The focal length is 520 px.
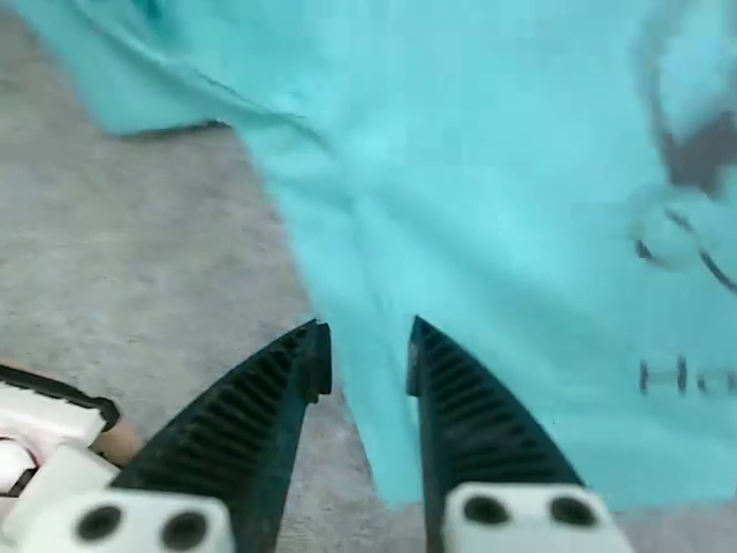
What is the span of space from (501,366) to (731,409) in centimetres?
9.7

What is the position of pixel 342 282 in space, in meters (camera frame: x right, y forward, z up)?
(-0.008, 0.201, -0.005)

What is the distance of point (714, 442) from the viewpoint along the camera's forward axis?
0.223 metres

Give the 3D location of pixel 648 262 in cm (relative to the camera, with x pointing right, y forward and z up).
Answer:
(10.1, 18.5, 0.3)

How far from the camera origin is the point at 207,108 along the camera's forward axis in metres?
0.172

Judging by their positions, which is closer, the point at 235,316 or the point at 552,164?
the point at 552,164

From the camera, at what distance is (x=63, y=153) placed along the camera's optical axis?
0.610 feet

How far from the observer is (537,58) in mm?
155

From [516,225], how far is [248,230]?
0.097 meters

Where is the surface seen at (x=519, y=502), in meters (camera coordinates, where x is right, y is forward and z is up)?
(0.023, 0.077, -0.034)

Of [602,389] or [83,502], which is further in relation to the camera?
[602,389]

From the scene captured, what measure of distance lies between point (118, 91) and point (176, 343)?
0.106 metres

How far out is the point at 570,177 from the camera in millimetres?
173

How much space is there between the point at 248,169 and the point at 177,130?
26 mm

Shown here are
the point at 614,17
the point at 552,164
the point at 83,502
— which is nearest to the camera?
the point at 83,502

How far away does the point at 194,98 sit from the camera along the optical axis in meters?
0.171

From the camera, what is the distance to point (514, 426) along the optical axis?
0.096m

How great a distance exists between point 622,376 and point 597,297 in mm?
40

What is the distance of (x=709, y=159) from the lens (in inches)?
6.54

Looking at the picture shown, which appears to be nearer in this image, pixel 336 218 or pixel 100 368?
pixel 336 218

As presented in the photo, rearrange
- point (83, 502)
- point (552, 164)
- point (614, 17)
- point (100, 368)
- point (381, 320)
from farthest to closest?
1. point (100, 368)
2. point (381, 320)
3. point (552, 164)
4. point (614, 17)
5. point (83, 502)

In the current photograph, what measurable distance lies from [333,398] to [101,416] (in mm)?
114

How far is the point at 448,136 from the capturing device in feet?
0.554
